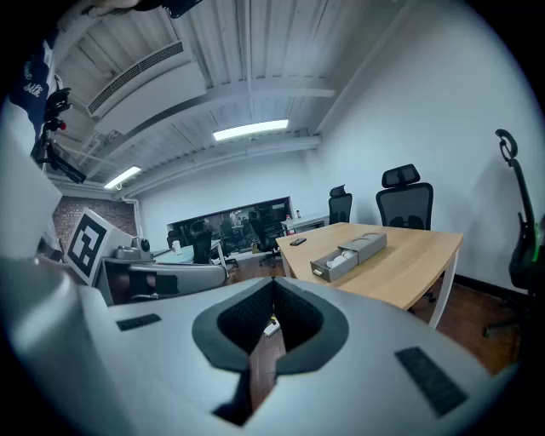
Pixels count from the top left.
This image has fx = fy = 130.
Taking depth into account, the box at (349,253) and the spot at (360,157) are 1.88 m apart.
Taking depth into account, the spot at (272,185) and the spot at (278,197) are 0.37 m apart.
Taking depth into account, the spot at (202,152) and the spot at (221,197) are 1.27 m apart.
